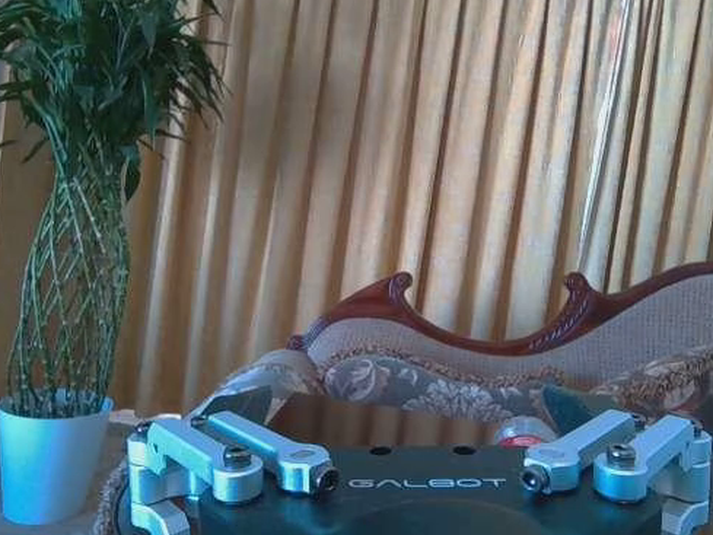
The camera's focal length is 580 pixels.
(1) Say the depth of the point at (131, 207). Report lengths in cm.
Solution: 246 cm.
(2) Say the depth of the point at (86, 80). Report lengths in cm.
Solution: 169 cm.
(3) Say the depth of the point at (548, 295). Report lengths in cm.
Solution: 233 cm.
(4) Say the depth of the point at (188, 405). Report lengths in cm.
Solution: 248 cm.
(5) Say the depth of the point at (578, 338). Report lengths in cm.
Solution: 182 cm.
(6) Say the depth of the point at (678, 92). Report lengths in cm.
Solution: 228 cm.
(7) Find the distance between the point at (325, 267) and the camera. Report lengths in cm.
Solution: 246 cm.
